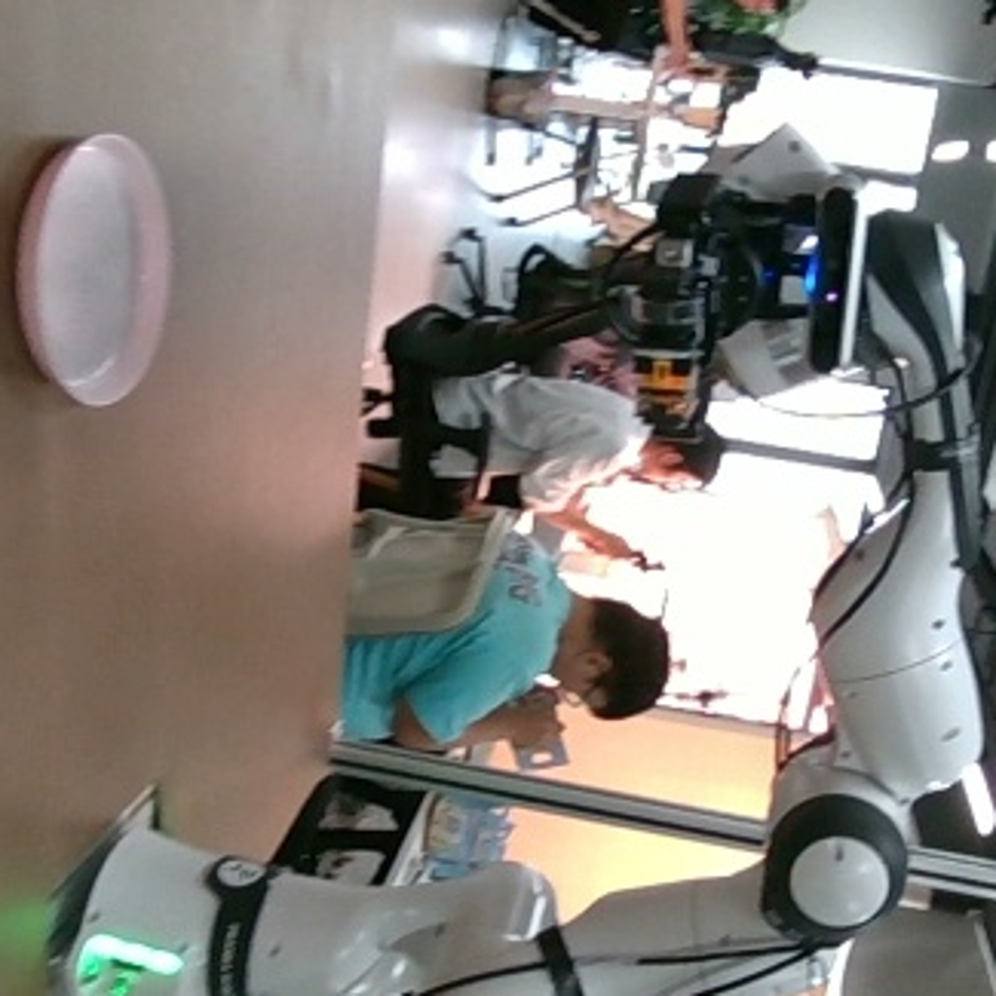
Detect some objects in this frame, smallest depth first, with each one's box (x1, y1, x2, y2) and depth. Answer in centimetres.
pink plate: [15, 135, 172, 408], 80.7 cm
beige chair: [349, 509, 518, 634], 234.8 cm

